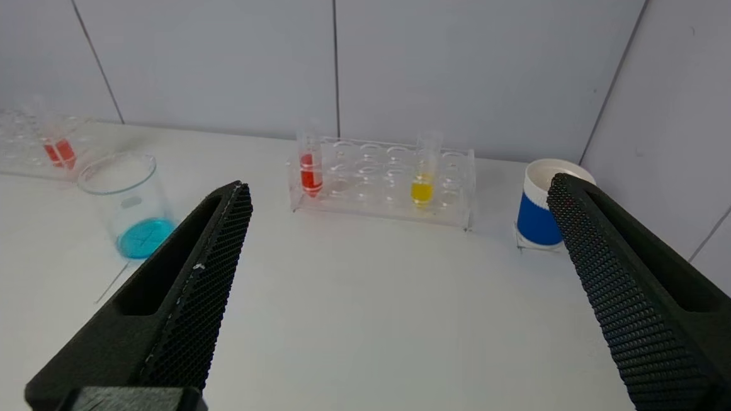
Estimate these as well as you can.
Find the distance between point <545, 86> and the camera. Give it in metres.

0.590 m

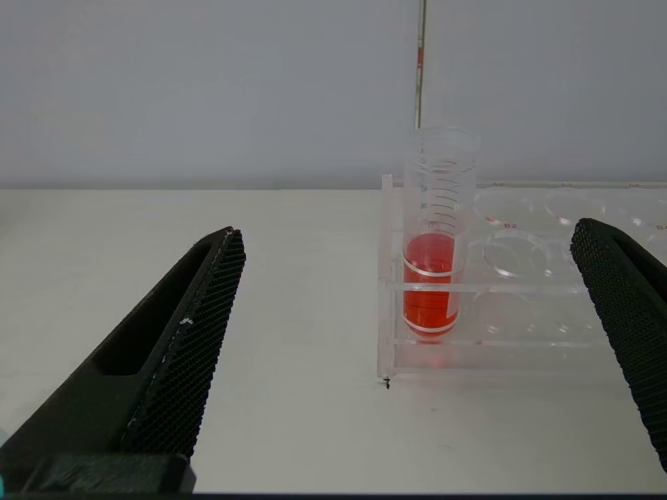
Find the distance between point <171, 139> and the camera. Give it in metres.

0.369 m

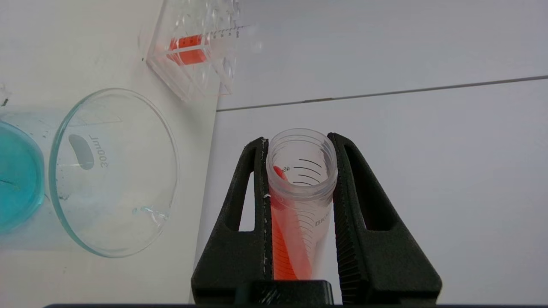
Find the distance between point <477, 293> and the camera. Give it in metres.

0.305 m

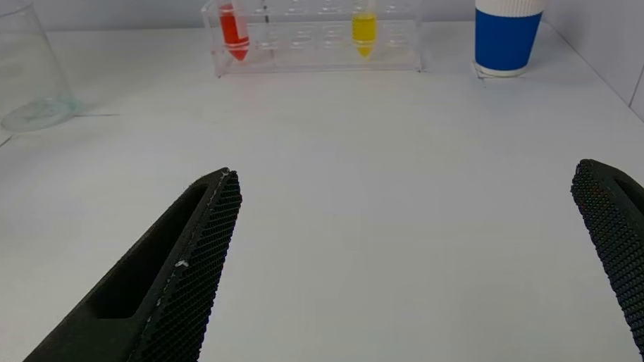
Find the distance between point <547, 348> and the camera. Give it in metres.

0.224 m

